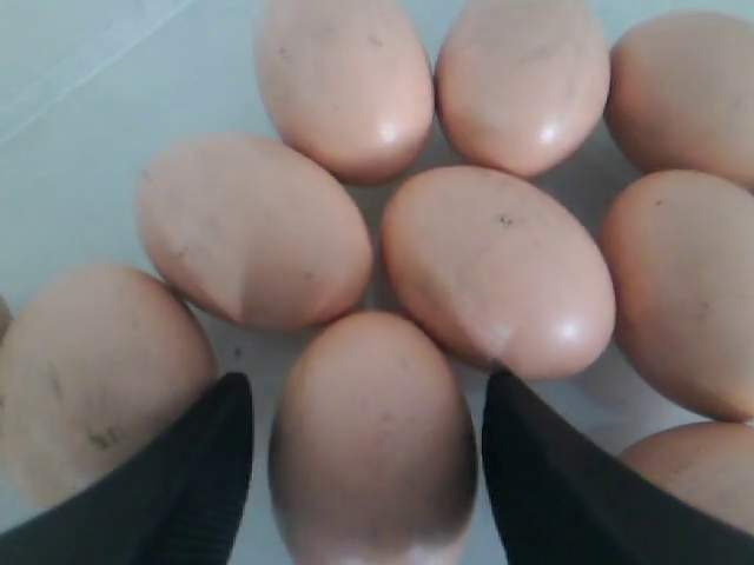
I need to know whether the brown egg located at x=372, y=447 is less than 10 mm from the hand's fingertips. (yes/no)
No
